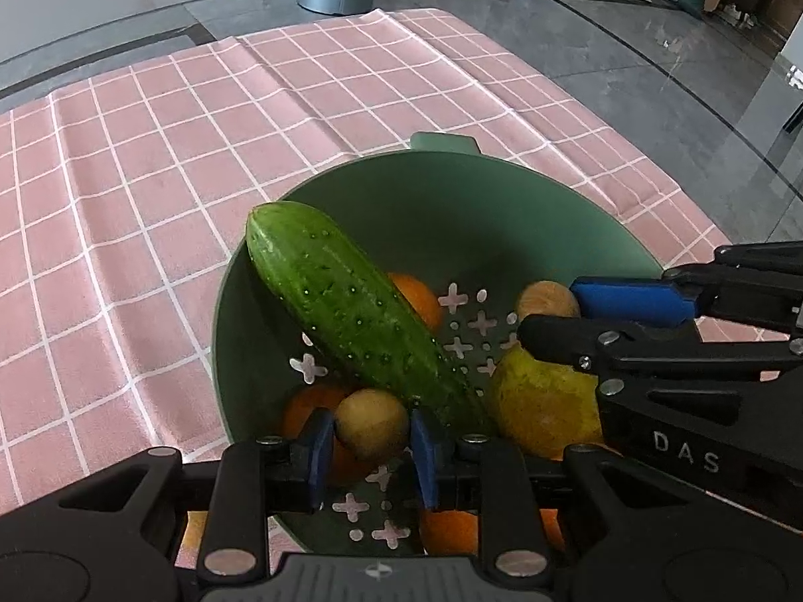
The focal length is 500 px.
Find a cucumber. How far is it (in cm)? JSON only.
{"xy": [340, 296], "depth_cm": 16.6}
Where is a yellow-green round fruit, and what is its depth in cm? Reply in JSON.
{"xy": [542, 404], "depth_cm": 18.9}
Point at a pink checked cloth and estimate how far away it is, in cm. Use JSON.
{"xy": [34, 272], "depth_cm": 24.0}
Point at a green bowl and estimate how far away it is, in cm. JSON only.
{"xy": [480, 227], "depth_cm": 24.6}
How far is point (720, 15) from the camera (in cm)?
302.3
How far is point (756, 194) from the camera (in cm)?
124.8
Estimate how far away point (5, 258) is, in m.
0.24
